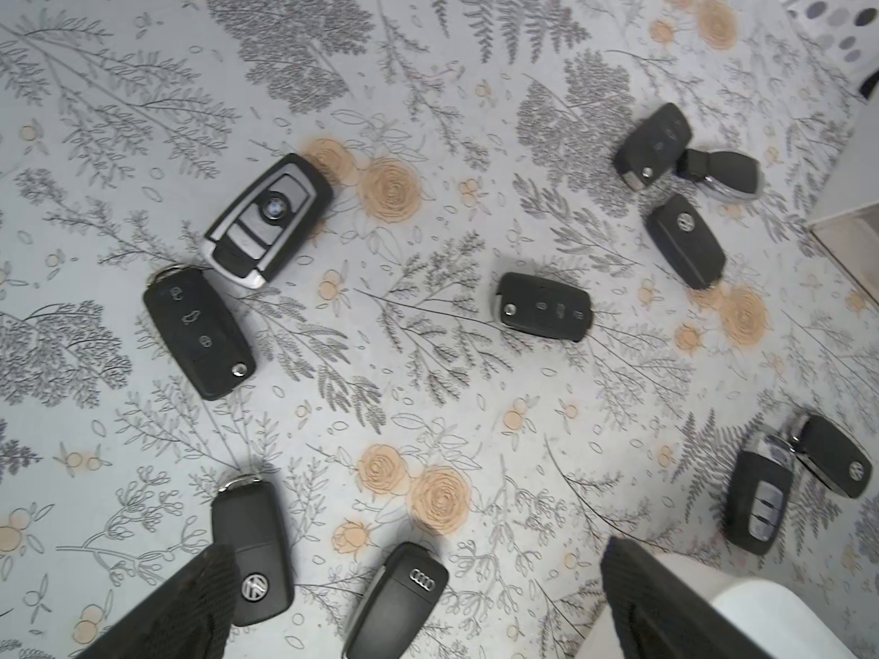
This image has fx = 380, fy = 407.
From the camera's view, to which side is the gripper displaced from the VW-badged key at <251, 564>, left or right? right
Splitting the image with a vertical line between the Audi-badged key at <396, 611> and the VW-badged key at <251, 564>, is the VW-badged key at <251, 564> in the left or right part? left
